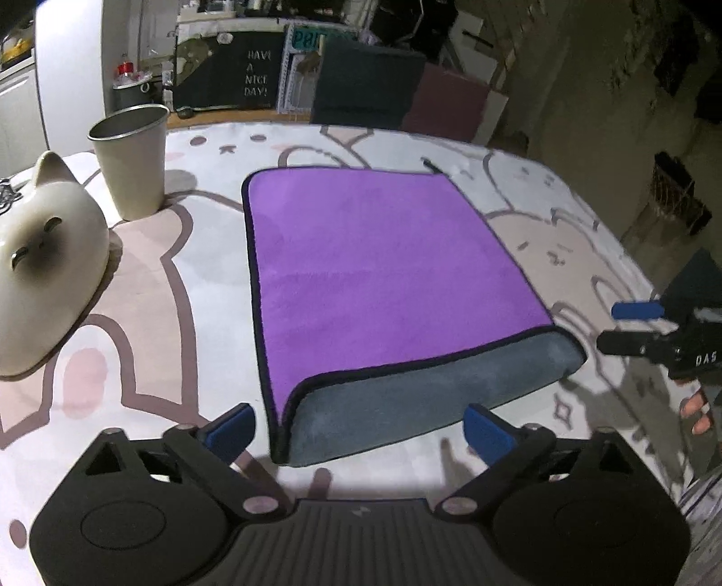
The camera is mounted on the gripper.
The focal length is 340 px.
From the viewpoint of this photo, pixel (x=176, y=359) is 21.1 cm away.
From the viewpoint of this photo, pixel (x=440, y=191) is 42.2 cm away.
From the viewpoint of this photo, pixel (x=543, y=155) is 240.3 cm away.
